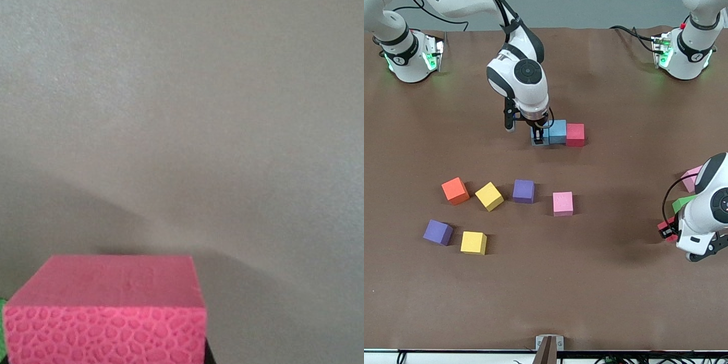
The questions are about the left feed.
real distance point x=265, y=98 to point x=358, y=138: 4.8 cm.
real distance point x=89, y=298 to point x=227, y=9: 14.5 cm.
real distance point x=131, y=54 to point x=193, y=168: 6.2 cm.
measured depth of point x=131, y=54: 20.3 cm.
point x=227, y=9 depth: 20.0 cm.
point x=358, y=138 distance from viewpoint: 20.9 cm.
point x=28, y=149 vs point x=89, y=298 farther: Point x=28, y=149.
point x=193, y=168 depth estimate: 21.0 cm.
